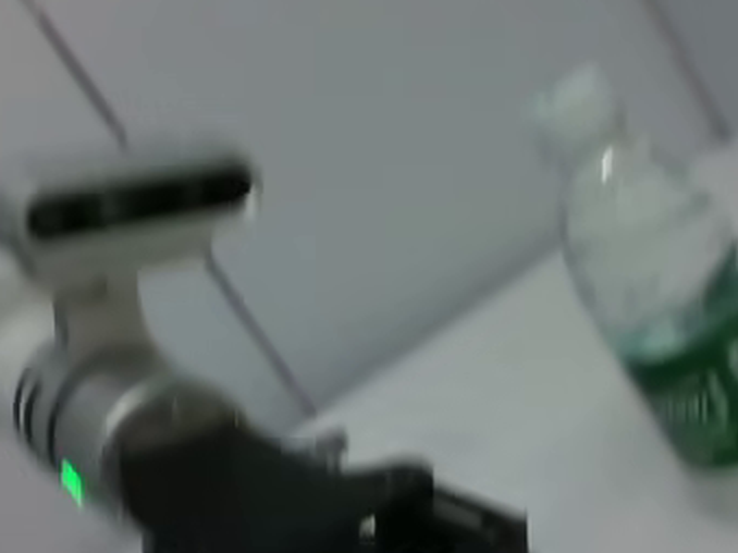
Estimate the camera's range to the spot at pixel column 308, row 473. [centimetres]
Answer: 39.3 cm, roughly.
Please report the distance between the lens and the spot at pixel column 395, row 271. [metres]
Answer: The spot at pixel column 395, row 271 sits about 0.912 m away.
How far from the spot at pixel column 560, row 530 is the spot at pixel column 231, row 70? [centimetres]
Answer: 42.8 cm or so.
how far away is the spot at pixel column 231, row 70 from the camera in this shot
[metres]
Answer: That's 0.866 m.
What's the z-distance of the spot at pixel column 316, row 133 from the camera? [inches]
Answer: Looks like 34.8 in.
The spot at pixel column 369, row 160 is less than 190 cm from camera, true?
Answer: Yep.
